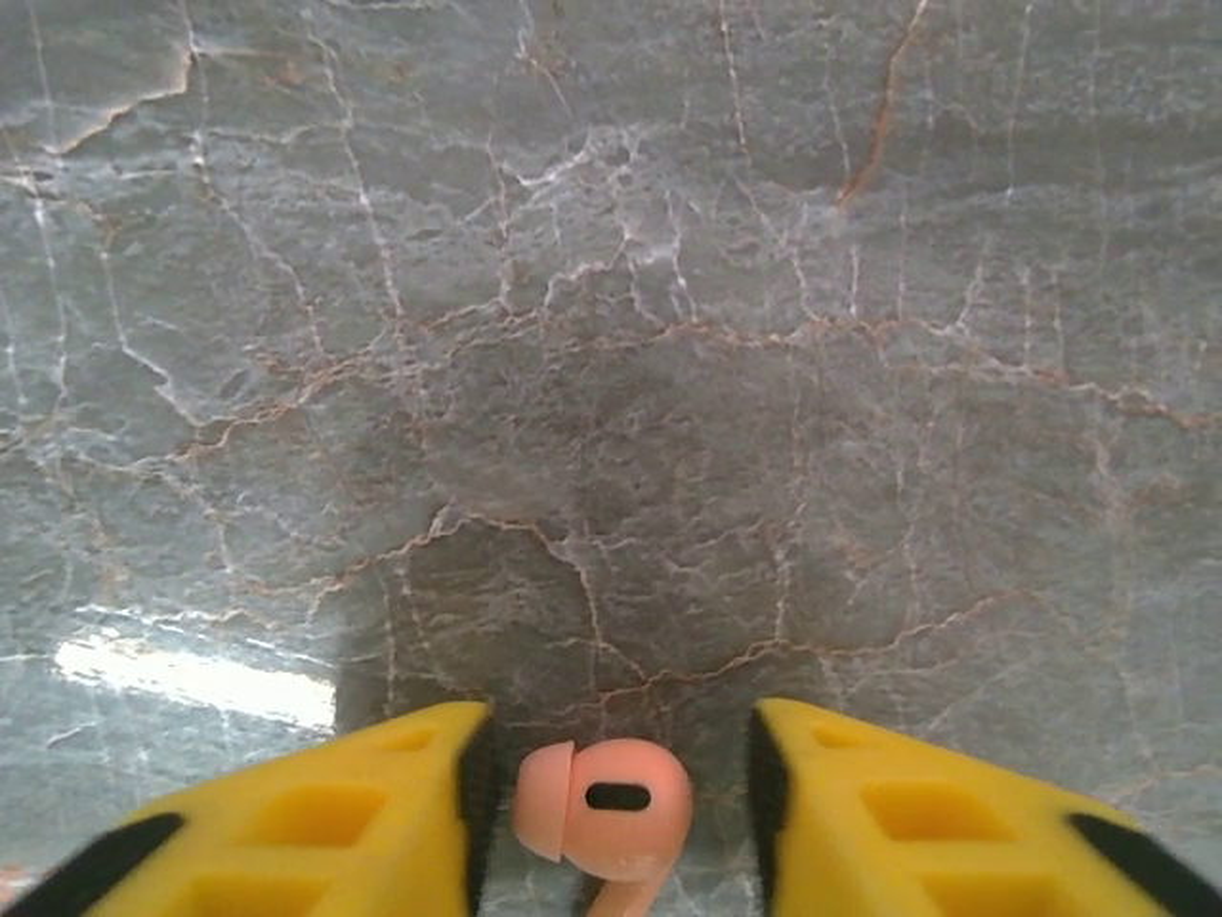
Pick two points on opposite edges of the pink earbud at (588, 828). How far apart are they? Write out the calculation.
Real size ≈ 2.0 cm
Edge pixels: (514, 828), (688, 828)
Size in the image = 688 − 514 = 174 px
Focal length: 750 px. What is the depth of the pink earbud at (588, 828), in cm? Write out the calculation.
Depth = focal length × real size ÷ size in the image = 750 × 2.0 ÷ 174 = 8.6 cm
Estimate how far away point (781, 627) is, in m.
0.10
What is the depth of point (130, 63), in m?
0.08
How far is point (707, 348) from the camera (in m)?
0.09
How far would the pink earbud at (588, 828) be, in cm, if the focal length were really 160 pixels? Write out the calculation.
Depth = focal length × real size ÷ size in the image = 160 × 2.0 ÷ 174 = 1.8 cm
